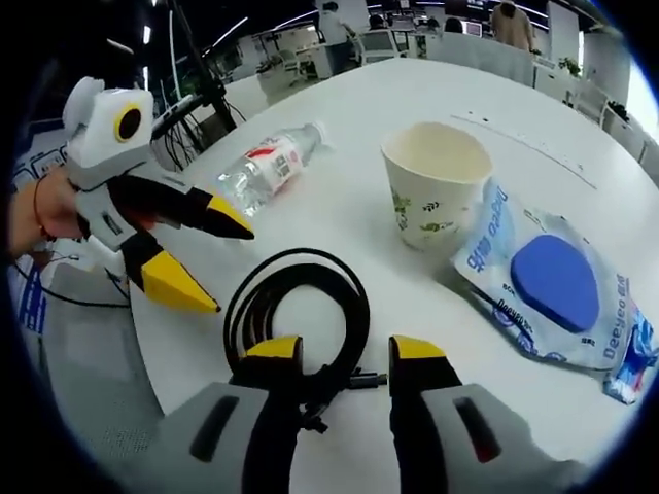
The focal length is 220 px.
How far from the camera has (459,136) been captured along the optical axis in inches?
4.82

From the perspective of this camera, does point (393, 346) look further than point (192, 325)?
No

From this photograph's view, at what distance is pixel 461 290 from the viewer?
0.14 m

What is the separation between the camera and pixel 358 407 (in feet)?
0.36

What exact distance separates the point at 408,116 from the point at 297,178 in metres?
0.21

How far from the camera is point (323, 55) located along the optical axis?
285.8 centimetres

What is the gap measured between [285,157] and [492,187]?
0.687 ft

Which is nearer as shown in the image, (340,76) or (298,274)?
(298,274)

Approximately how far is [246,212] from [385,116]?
267mm

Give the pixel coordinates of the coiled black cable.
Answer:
(304, 314)

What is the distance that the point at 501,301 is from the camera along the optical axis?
0.12m

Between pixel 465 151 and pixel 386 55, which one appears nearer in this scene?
pixel 465 151

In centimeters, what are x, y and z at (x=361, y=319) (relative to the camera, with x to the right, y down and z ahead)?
(1.3, 5.2, 13.3)

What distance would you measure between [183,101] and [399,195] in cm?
50.1

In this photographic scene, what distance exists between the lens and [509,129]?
25.2 centimetres

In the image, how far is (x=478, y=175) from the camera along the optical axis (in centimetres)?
10.8

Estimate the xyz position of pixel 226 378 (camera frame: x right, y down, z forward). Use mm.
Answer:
(-95, 115, 133)

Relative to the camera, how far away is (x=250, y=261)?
0.20 m
